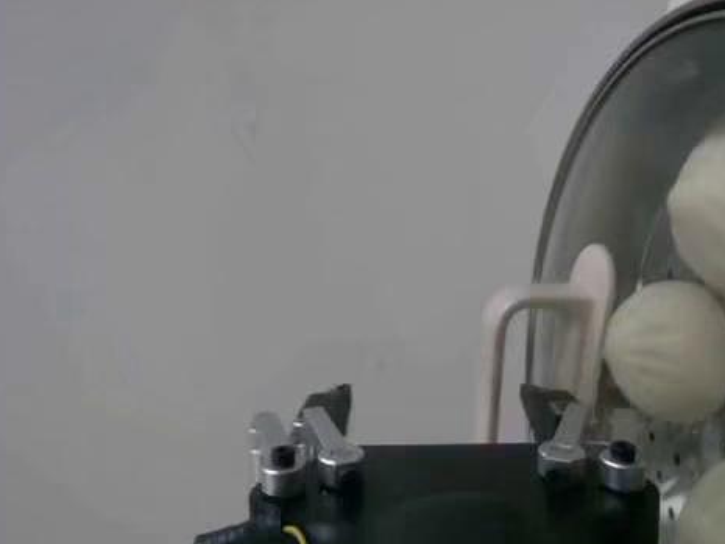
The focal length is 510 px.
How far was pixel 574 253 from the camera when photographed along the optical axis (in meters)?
0.309

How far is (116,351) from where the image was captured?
525 millimetres

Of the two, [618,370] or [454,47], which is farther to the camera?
[454,47]

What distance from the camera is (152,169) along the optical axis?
513mm

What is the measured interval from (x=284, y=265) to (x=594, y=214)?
30.8 cm

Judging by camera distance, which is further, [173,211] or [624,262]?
[173,211]

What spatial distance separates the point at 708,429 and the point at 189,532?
1.607ft

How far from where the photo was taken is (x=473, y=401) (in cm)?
51.3

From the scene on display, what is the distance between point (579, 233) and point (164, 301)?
15.54 inches

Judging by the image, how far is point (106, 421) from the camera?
53.0 centimetres

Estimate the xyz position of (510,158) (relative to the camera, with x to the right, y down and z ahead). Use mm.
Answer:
(148, -113, 499)

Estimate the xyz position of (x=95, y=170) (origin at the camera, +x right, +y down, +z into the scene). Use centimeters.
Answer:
(-25.4, -9.7, 51.6)

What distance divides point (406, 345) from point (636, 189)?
286 mm

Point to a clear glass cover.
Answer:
(719, 187)

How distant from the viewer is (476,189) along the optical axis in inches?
19.76

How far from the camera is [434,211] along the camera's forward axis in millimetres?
505

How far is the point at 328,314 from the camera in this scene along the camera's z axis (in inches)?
20.28

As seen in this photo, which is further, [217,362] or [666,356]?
[217,362]
